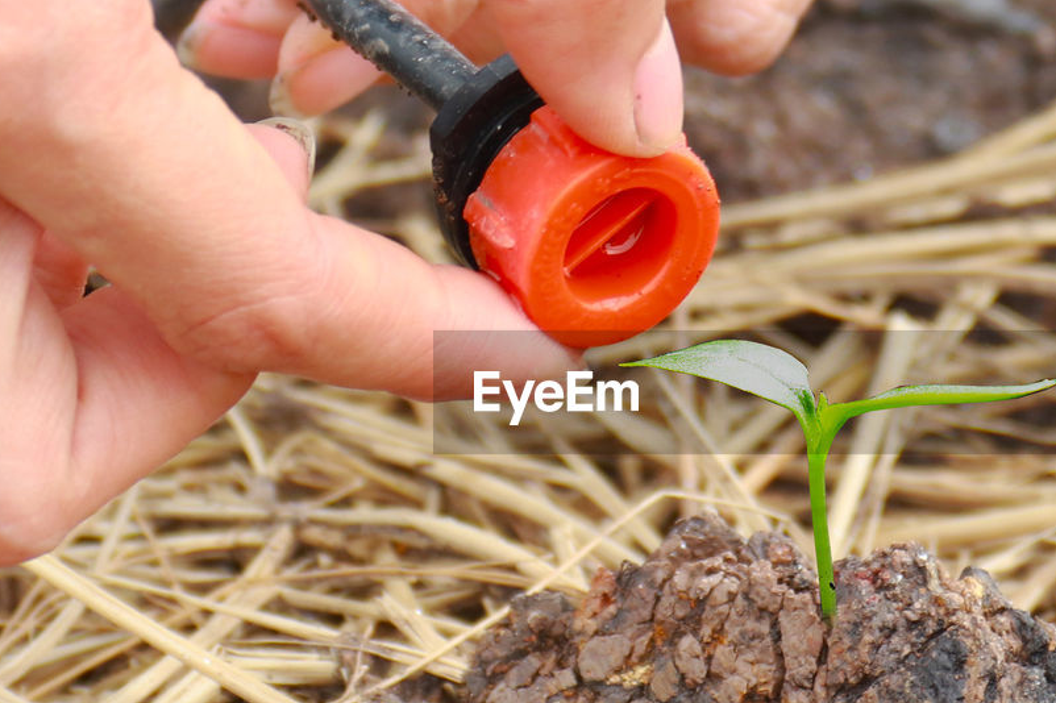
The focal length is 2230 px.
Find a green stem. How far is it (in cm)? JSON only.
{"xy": [822, 528], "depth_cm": 26.2}
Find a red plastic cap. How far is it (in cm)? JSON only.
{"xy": [591, 232], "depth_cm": 28.4}
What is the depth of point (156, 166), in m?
0.236
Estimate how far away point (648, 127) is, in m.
0.269
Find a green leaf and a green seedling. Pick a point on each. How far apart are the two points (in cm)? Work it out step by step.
Green leaf: at (943, 395), depth ~ 24.6 cm
Green seedling: at (813, 412), depth ~ 26.3 cm
Difference across the image ~ 1.3 cm
Depth difference = 26.3 - 24.6 = 1.7 cm
Total distance = sqrt(difference across the image**2 + depth difference**2) = sqrt(1.3**2 + 1.7**2) = 2.1 cm
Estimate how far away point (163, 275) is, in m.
0.246
